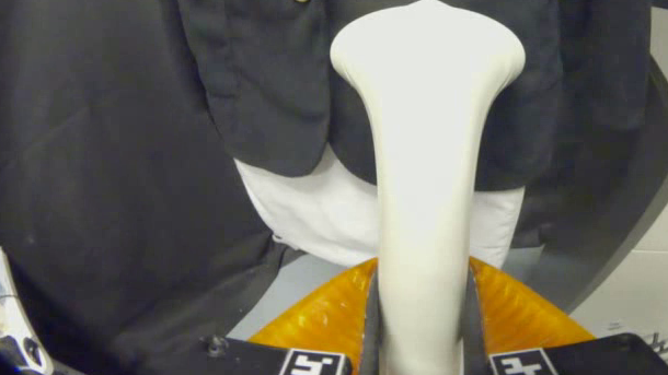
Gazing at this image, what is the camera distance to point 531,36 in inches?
6.64

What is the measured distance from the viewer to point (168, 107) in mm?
927

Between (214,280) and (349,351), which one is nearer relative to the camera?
(349,351)

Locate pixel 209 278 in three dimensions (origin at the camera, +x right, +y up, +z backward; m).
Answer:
(-0.500, -0.418, -1.273)

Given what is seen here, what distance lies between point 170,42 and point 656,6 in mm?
839

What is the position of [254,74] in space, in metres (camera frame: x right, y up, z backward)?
(-0.076, 0.110, -0.297)

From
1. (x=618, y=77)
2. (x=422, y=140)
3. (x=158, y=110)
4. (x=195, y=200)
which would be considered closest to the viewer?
(x=422, y=140)

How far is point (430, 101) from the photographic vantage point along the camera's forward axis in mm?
131

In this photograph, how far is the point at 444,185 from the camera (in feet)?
0.408

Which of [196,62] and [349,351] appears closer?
[349,351]

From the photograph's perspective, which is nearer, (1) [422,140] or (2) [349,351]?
(2) [349,351]

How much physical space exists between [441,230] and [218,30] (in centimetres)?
28.5

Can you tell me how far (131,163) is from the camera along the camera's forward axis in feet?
2.933

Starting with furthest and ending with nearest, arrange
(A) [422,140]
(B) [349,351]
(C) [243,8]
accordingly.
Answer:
1. (C) [243,8]
2. (A) [422,140]
3. (B) [349,351]

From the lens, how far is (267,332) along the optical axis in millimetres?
97

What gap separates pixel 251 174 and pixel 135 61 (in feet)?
2.242

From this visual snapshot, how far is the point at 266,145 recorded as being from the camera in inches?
13.57

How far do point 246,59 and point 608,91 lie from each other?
0.995ft

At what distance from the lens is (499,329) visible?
8.9cm

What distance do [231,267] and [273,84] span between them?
3.988 ft

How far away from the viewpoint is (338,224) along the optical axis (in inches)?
15.08

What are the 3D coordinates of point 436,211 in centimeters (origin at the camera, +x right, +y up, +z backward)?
(3.6, -1.0, -12.3)

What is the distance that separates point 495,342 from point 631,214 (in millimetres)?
231
